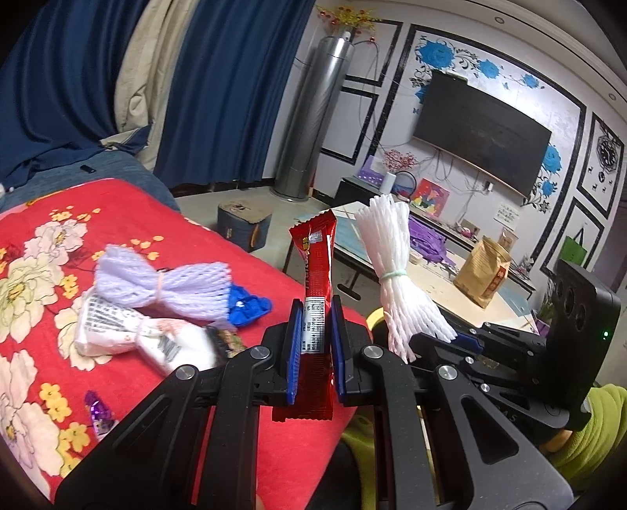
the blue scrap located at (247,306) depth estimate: 27 cm
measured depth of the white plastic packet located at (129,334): 15 cm
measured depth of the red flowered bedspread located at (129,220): 35 cm
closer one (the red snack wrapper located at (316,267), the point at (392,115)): the red snack wrapper located at (316,267)
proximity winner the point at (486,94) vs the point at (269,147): the point at (486,94)
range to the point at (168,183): 159 cm
